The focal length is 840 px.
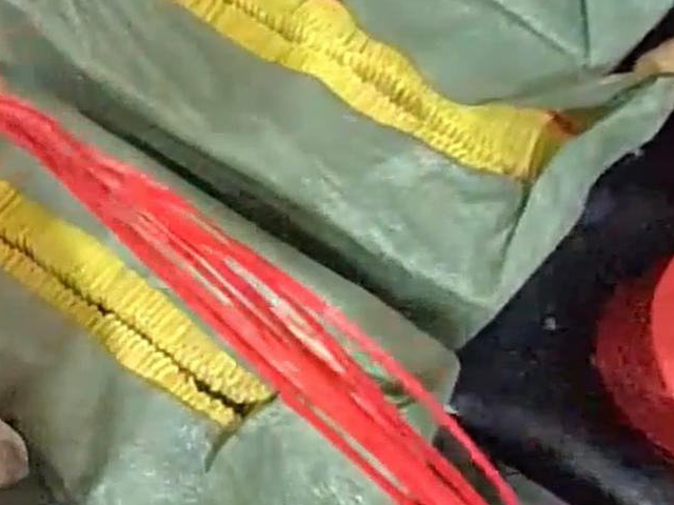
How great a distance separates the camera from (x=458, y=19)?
29.46 inches

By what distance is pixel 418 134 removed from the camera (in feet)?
2.330

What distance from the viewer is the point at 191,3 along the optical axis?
0.719 metres

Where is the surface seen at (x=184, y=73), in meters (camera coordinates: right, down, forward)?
(-0.127, -0.147, 0.694)

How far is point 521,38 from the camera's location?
2.484 ft

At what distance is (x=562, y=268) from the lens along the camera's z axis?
1.076 metres

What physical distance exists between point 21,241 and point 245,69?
0.758 ft

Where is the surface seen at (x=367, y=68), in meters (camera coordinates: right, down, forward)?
(0.020, -0.147, 0.714)

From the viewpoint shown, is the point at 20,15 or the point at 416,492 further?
the point at 20,15

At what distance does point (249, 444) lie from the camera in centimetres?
58.4

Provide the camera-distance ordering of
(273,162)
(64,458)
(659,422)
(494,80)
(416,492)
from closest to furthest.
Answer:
(416,492) → (64,458) → (273,162) → (494,80) → (659,422)

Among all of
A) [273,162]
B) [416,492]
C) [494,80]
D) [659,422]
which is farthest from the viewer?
[659,422]

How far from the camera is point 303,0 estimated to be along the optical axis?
0.720 meters

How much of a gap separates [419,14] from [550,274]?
1.449 feet

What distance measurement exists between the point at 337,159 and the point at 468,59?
15.0 cm

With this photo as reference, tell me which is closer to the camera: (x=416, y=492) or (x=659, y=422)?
(x=416, y=492)

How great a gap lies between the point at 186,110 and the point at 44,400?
0.262 m

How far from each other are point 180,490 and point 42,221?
0.232 m

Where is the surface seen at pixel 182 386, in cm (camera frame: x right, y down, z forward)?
(-11.5, 10.0, 61.4)

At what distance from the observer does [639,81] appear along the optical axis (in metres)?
0.660

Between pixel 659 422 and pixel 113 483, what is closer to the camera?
pixel 113 483

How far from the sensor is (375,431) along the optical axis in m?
0.356

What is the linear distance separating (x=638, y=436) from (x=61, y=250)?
704 mm
